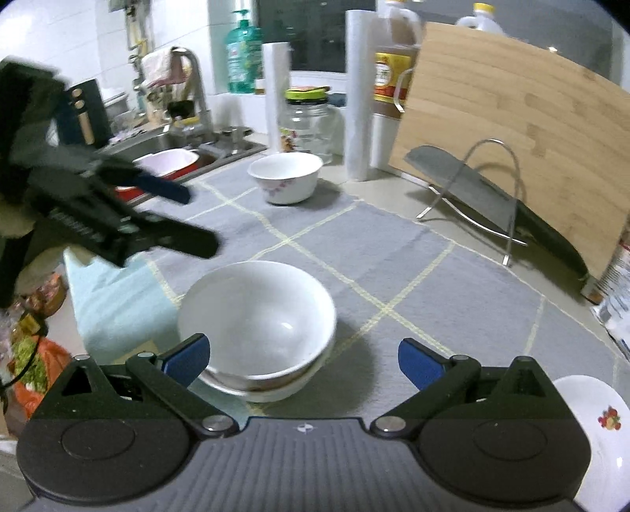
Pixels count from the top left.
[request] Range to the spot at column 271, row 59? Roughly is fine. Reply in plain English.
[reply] The spot at column 271, row 59 sits about 477mm away.
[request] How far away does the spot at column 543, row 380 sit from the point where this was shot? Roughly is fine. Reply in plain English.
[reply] About 62mm from the camera.
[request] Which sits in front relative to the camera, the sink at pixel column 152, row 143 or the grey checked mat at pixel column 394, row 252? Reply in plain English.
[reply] The grey checked mat is nearer the lens.
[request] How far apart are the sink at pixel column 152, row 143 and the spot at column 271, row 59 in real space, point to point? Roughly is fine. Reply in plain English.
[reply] Close to 677mm.
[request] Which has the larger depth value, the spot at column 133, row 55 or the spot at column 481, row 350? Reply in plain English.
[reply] Farther: the spot at column 133, row 55
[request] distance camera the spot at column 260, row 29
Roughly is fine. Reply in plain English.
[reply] Around 640mm.
